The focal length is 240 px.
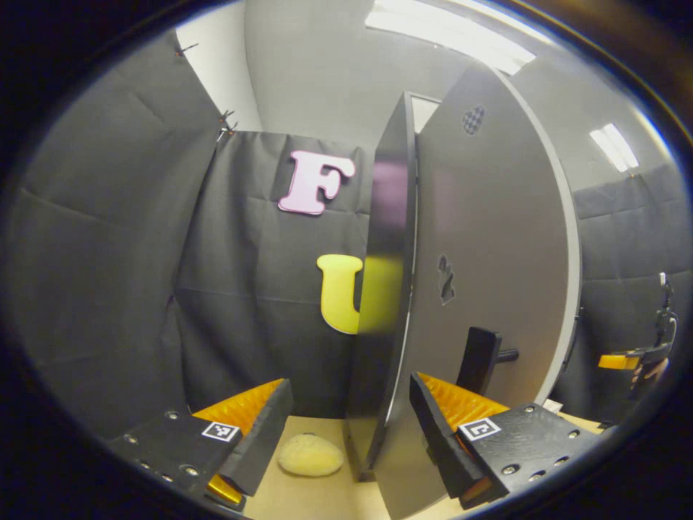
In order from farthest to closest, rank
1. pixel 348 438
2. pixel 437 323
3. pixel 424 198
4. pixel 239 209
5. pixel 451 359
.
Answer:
pixel 239 209 → pixel 348 438 → pixel 424 198 → pixel 437 323 → pixel 451 359

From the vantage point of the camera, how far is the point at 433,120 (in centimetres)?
32.2

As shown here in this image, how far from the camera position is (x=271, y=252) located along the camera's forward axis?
814mm

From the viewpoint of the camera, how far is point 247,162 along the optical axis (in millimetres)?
864

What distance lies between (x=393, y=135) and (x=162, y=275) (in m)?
0.82

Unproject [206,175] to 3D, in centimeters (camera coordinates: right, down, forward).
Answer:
(-59.6, -40.9, 79.0)

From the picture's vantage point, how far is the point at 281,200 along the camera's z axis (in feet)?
2.86

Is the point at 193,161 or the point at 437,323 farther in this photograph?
the point at 193,161

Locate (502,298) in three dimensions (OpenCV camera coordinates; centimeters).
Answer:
(13.3, 3.7, 16.2)

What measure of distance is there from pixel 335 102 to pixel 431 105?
2.09 metres

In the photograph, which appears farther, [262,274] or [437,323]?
[262,274]

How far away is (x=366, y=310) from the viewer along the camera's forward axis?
589mm

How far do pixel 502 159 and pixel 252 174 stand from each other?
0.93 metres

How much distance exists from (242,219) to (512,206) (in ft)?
2.80

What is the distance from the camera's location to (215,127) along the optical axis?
793 mm

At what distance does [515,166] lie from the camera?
149mm

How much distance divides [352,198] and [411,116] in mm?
575

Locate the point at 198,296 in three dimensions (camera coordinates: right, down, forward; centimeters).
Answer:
(-52.3, 14.3, 68.4)

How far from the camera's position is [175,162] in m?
0.59

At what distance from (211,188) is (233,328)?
633 millimetres

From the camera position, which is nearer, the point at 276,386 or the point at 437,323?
the point at 276,386

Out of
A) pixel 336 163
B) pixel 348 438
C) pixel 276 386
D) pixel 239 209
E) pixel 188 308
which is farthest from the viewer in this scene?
pixel 336 163

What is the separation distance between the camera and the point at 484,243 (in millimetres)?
199
